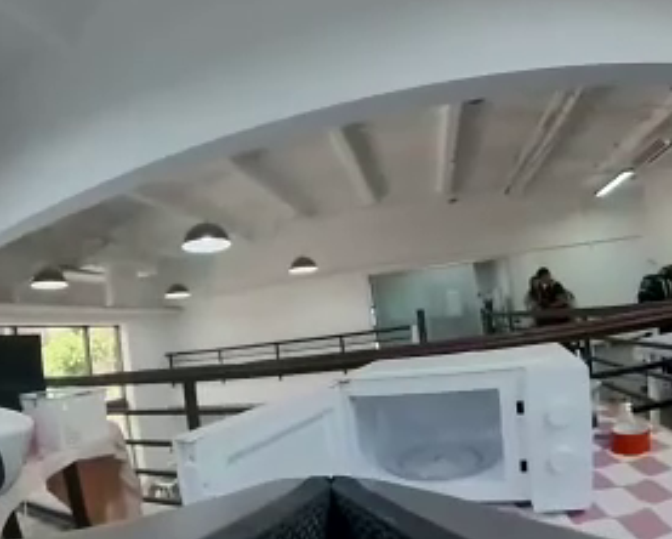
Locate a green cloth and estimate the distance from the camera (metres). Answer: no green cloth in view
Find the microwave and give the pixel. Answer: (445, 428)
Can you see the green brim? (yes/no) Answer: no
